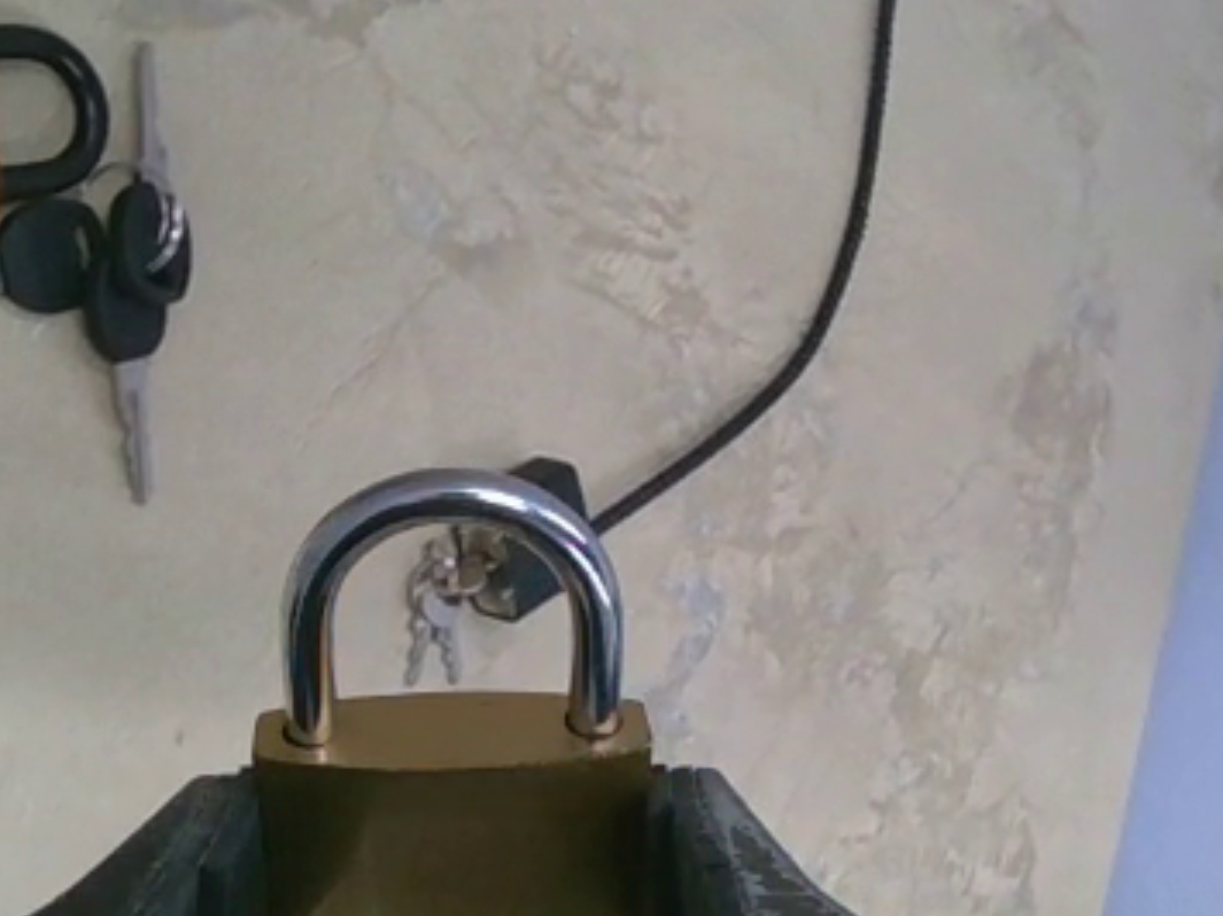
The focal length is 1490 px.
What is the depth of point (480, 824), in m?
0.135
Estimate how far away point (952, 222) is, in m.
0.534
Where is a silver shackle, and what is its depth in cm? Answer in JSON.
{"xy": [428, 497], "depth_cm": 12.2}
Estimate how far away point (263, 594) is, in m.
0.347
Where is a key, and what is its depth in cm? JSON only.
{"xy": [43, 249], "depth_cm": 29.2}
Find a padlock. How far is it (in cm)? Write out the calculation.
Pixel: (446, 797)
Endpoints: (256, 742), (649, 742)
Size in pixels = 649 - 256 = 393 px
Actual size ≈ 3.6 cm
Distance from the camera = focal length · actual size / size in pixels = 1490 · 3.6 / 393 = 13.6 cm
